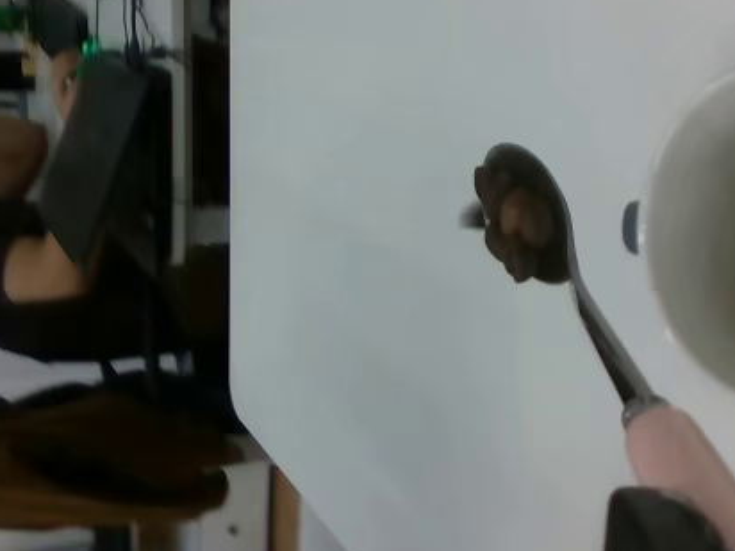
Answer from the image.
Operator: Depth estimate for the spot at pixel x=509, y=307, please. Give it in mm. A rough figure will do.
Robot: Around 499 millimeters.
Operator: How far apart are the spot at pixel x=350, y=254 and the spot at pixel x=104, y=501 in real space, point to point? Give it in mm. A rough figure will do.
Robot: Around 1322 millimeters.
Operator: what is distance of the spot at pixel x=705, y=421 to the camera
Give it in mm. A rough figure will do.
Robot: Around 392 millimeters.
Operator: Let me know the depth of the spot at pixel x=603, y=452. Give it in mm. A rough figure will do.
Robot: Around 447 millimeters.
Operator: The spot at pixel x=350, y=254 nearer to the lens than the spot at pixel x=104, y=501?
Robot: Yes.
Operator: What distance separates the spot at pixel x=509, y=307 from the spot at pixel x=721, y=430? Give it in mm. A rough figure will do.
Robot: Around 133 millimeters.
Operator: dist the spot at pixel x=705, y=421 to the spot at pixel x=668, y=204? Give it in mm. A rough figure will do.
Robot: Around 146 millimeters.
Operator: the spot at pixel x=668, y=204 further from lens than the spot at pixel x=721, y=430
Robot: No.
